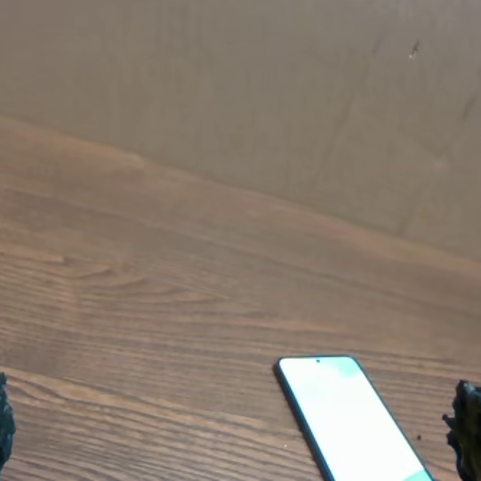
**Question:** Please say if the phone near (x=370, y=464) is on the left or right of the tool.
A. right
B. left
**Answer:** A.

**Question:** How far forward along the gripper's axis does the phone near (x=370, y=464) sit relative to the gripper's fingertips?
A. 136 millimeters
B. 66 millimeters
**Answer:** A.

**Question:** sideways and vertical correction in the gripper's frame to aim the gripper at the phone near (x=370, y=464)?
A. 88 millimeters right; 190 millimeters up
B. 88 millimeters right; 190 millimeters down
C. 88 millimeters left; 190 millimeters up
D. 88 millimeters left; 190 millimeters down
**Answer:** B.

